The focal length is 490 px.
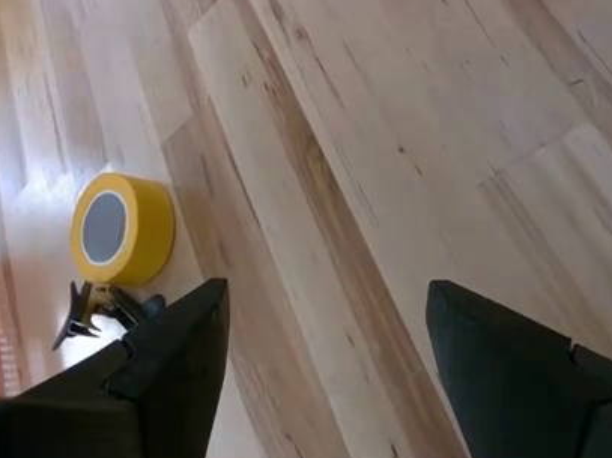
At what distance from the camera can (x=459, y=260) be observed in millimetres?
179

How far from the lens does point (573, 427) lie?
6.2 centimetres

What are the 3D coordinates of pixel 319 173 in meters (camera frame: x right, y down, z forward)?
(0.006, -0.025, 0.217)

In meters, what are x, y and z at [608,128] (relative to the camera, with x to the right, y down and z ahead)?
(0.097, -0.032, 0.159)

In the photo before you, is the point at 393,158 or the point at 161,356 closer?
the point at 161,356

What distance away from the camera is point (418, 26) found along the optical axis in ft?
0.654

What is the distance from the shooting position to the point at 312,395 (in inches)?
8.10

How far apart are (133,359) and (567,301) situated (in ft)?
0.463

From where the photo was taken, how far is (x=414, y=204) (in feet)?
0.628

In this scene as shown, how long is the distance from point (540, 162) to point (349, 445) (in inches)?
5.02

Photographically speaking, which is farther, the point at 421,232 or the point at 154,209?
the point at 154,209

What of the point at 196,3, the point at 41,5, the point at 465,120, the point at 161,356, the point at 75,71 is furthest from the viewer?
the point at 41,5

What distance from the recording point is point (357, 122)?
0.688 ft

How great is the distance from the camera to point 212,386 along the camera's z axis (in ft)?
0.298

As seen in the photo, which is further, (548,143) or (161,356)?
(548,143)

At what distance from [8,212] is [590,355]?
41.1 cm

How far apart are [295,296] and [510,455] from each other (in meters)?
0.144

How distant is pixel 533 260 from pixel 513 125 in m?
0.048

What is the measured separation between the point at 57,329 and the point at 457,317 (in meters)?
0.301

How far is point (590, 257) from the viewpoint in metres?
0.157

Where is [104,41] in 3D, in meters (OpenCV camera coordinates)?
(-0.138, -0.129, 0.326)

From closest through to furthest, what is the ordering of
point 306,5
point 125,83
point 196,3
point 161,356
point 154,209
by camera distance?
point 161,356
point 306,5
point 154,209
point 196,3
point 125,83

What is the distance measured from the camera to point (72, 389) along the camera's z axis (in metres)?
0.060
